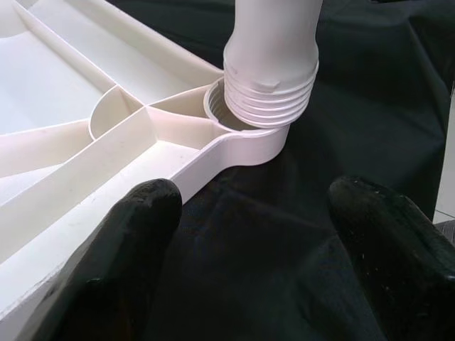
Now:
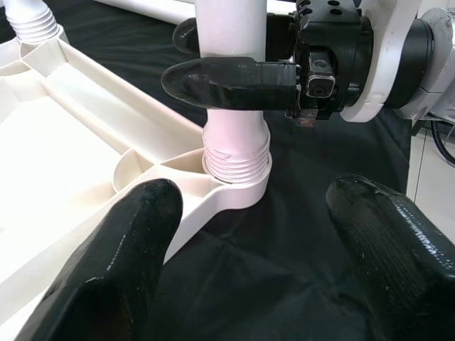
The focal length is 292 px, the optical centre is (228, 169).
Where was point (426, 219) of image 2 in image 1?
on the gripper
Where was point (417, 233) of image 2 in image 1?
on the gripper
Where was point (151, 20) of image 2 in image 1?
out of view
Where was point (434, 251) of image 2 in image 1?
on the gripper
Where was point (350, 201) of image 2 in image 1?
on the gripper
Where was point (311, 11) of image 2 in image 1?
out of view
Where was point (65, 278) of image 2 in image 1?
on the gripper
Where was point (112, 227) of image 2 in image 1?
on the gripper
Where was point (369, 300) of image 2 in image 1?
on the gripper
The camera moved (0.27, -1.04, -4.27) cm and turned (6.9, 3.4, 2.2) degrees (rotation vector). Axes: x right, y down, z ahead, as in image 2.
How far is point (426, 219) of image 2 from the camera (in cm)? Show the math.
Same point in image 1: it moves with the camera, so can't triangulate
Depth ≈ 6.7 cm
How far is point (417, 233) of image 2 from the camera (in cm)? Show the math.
Same point in image 1: it moves with the camera, so can't triangulate
Depth ≈ 6.3 cm
